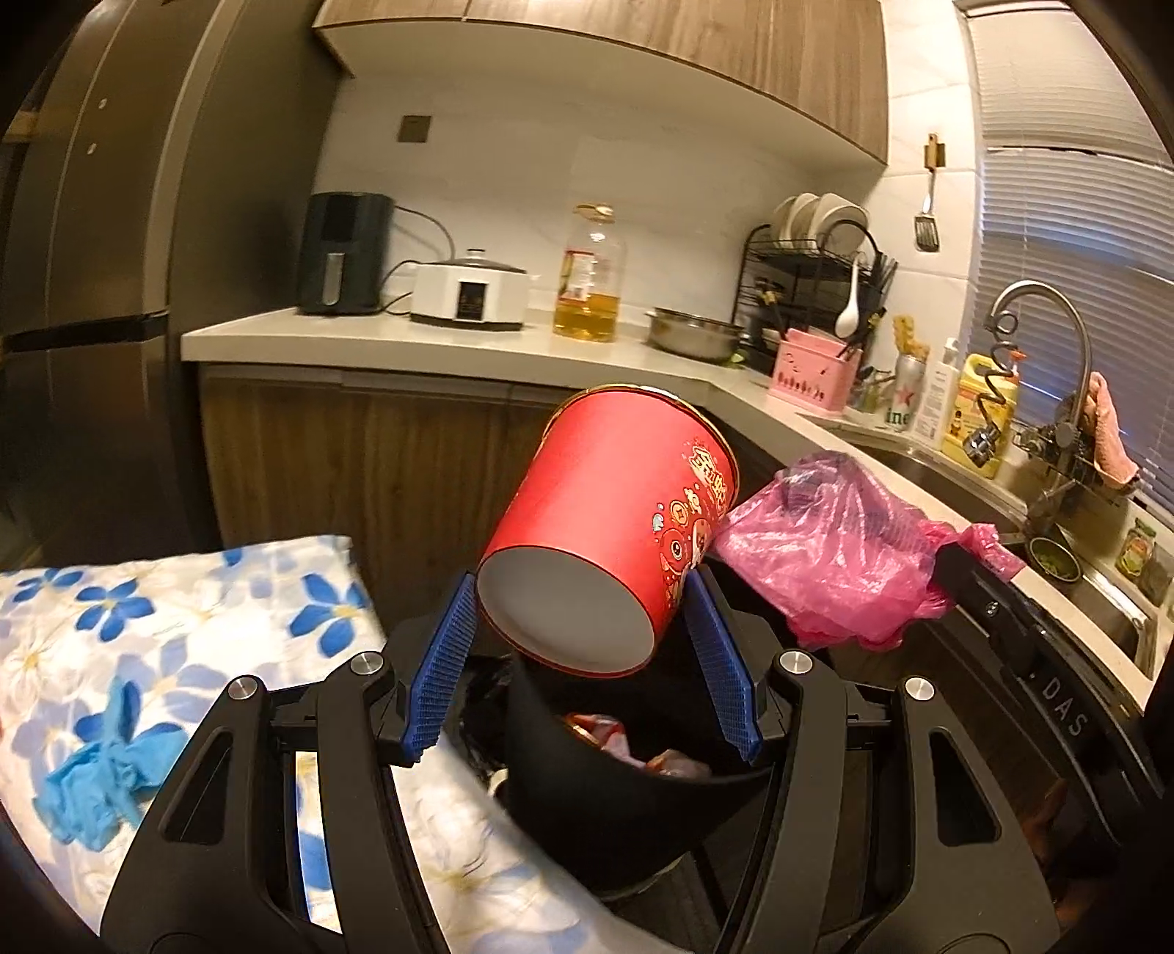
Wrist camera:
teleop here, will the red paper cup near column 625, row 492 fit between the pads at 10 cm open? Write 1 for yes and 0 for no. 1
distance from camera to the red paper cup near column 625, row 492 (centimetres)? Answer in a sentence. The red paper cup near column 625, row 492 has a depth from the camera of 11.5 cm.
